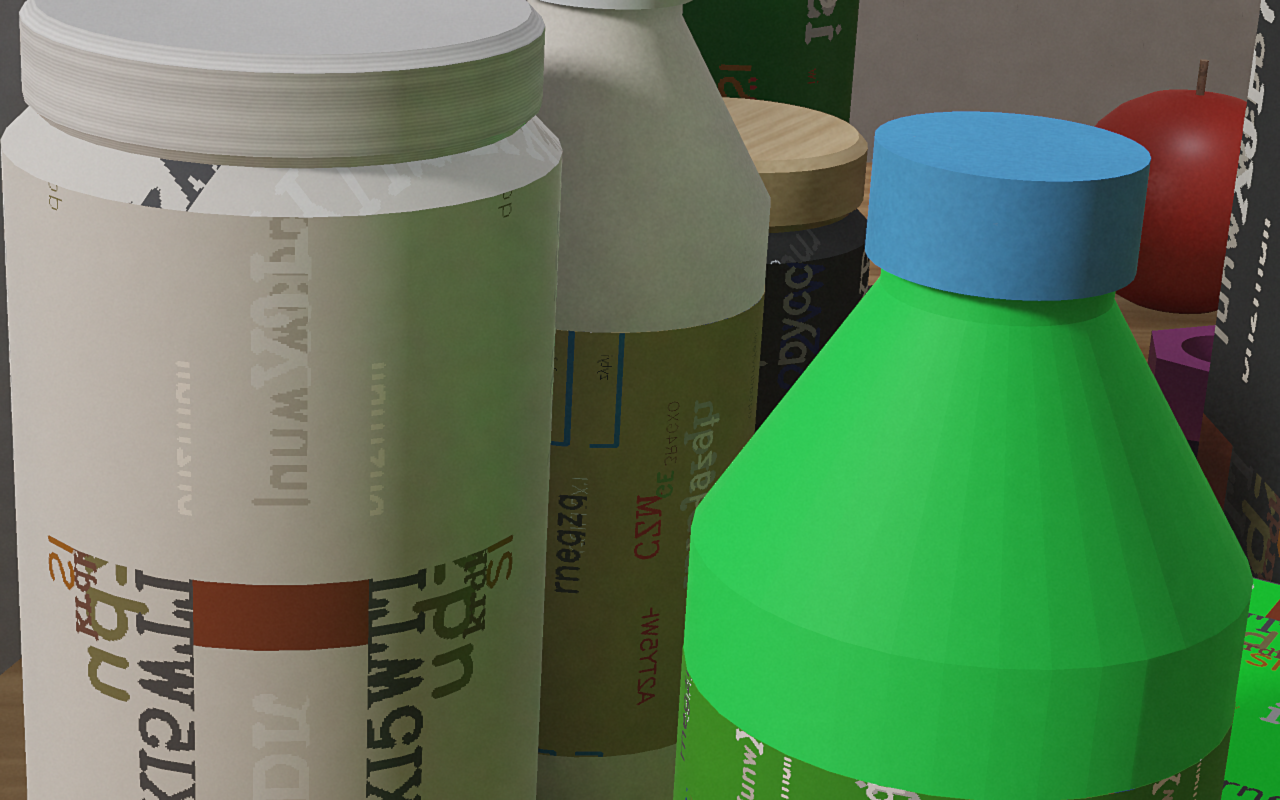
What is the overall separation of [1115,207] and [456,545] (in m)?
0.119

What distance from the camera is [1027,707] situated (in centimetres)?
25.5

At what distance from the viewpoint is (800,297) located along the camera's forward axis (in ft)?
1.608

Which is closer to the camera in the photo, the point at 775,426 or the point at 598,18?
the point at 775,426

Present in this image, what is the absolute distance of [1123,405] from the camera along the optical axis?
0.263 metres

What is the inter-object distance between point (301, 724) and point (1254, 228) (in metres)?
0.212

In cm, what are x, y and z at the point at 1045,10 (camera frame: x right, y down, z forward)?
(65.4, -62.8, 393.5)

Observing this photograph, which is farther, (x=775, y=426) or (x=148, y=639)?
(x=148, y=639)

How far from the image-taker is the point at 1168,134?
0.698m

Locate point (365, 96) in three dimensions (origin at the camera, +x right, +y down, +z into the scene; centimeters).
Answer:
(-3.5, -3.9, 31.2)

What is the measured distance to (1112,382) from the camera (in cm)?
26.3

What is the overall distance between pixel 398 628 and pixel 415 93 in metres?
0.075

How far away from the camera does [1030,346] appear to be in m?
0.260

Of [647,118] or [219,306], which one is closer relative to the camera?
[219,306]

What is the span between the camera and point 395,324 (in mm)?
322

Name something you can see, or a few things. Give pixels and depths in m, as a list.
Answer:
- bottle (970,513): 0.256 m

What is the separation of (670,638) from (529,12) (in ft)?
0.413

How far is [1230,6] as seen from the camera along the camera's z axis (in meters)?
3.963
